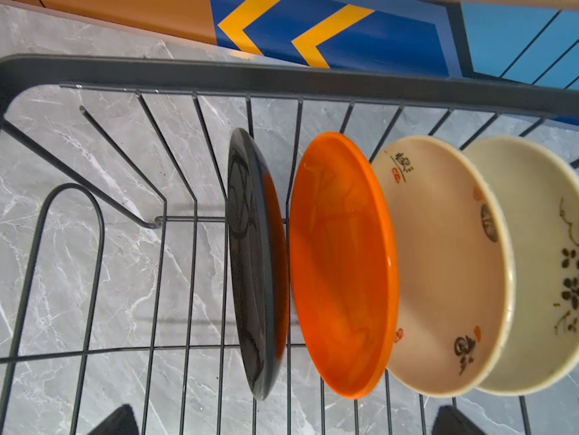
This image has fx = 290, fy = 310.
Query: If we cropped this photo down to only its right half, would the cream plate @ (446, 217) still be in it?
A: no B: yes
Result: B
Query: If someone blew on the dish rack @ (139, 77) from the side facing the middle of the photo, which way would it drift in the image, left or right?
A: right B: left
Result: B
